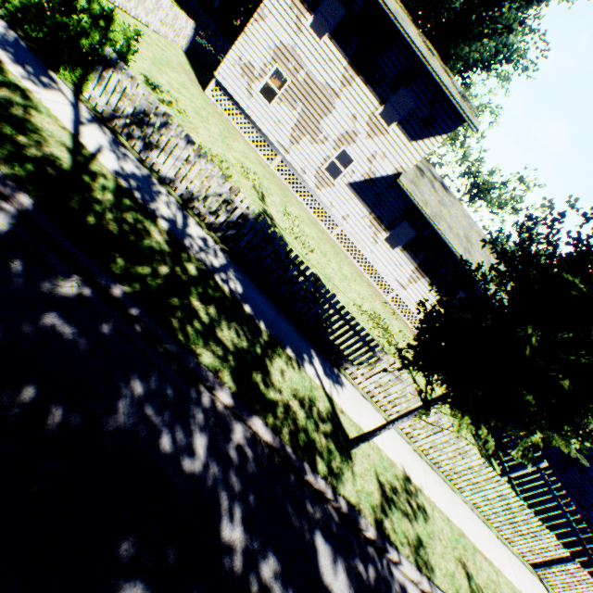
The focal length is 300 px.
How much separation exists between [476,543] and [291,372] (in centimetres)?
695

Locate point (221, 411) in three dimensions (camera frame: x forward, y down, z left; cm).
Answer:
(452, 176, 114)

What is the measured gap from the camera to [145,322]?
14.3 feet

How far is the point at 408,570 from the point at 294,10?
19789 mm

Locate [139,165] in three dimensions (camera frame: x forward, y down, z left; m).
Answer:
(6.74, -2.98, 3.57)

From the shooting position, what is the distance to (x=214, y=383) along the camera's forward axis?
459 centimetres

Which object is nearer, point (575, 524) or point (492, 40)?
point (575, 524)

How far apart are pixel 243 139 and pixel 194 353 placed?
14.6m

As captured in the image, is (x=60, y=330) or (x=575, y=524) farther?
(x=575, y=524)

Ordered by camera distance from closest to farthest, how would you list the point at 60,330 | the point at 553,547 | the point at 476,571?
1. the point at 60,330
2. the point at 476,571
3. the point at 553,547

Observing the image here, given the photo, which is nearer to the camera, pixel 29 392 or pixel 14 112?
pixel 29 392

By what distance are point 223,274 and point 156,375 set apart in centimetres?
297

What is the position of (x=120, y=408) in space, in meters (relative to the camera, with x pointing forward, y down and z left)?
(3.51, 1.32, 2.08)

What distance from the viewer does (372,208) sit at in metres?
16.0

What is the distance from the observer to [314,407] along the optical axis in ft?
20.0

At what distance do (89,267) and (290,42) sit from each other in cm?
1538

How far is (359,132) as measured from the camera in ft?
48.5

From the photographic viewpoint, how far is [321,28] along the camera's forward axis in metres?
17.5

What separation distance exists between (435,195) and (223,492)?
17699mm

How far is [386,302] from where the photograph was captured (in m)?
17.5

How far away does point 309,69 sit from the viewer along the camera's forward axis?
14227 mm

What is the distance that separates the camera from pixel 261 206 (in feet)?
37.9

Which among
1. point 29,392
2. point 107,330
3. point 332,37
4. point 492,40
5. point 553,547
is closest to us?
point 29,392
